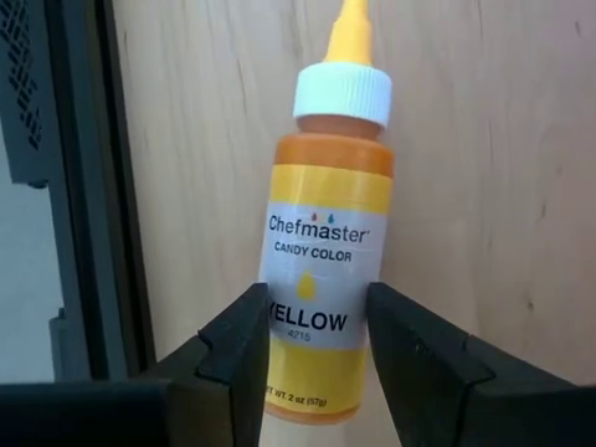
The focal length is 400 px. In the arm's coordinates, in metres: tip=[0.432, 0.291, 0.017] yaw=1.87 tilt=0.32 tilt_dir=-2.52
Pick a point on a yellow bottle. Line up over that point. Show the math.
Yellow bottle: pixel (327, 255)
Going straight down, the gripper lands at: (317, 297)
Gap right in the image: about 0.003 m
Gap up in the image: about 0.013 m
Image right, in the arm's axes = (cos(yaw), sin(yaw)) = (cos(1.87), sin(1.87)) = (-0.295, 0.956)
Image up, in the arm's axes = (-sin(yaw), cos(yaw)) = (-0.956, -0.295)
Move = gap right * image right + gap up * image up = 0.003 * (-0.295, 0.956) + 0.013 * (-0.956, -0.295) = (-0.013, -0.001) m
Target = tip + move = (0.432, 0.291) + (-0.013, -0.001) = (0.419, 0.290) m
Distance to move = sqrt((-0.013)^2 + (-0.001)^2) = 0.013 m
Lined up to begin with (within 0.02 m)? 0.013 < 0.02, so yes
